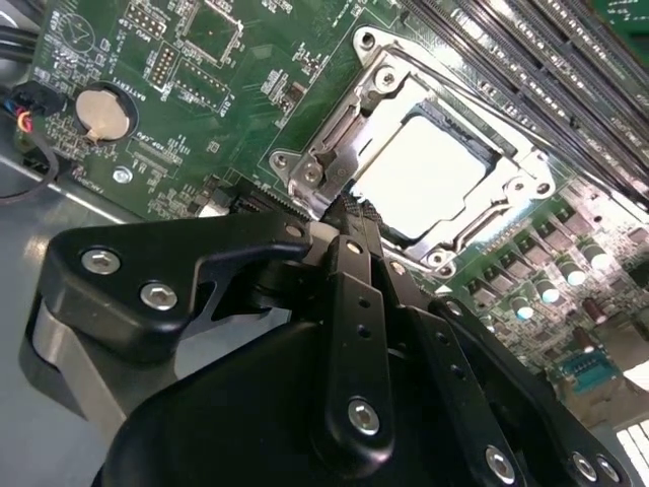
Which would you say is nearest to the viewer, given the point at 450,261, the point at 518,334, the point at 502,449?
the point at 502,449

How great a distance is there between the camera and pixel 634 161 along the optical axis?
0.513ft

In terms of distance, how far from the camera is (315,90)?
149mm

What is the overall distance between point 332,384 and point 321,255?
0.056 metres

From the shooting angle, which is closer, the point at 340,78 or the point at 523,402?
the point at 523,402

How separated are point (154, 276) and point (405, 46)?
0.114 metres

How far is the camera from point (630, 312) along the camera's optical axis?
0.203 m

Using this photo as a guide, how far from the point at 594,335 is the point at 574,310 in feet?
0.068

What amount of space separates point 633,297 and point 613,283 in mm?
16

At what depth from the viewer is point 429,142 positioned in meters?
0.150

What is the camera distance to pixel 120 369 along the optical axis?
0.067 metres

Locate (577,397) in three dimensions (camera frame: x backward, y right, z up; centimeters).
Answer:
(-22.3, 14.3, -8.7)

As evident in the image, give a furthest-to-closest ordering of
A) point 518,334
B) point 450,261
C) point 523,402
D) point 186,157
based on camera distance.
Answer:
point 518,334 > point 450,261 > point 186,157 > point 523,402

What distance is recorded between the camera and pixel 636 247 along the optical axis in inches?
7.12

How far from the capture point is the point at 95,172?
173 millimetres

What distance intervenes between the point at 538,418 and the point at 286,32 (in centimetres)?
13.6

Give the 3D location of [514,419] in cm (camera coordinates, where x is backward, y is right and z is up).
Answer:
(-9.2, 4.4, -4.1)

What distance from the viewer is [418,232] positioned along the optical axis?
17.4 centimetres

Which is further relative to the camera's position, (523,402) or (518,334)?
(518,334)

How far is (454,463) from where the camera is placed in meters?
0.065

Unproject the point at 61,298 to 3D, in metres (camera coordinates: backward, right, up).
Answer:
(-0.066, -0.043, -0.010)

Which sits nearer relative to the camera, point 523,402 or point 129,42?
point 523,402
